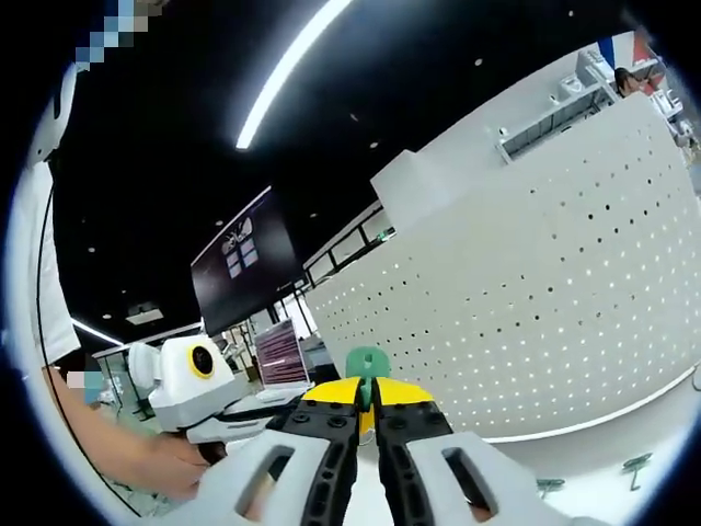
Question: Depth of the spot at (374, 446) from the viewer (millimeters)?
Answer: approx. 400 mm

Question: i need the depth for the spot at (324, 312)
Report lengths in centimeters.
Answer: approx. 47.4 cm

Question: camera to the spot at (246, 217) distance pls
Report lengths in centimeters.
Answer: approx. 72.3 cm

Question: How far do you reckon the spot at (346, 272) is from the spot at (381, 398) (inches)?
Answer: approx. 12.6 in

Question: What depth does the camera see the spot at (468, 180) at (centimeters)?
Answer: approx. 238.0 cm

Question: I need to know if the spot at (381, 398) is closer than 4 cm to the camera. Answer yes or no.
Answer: no

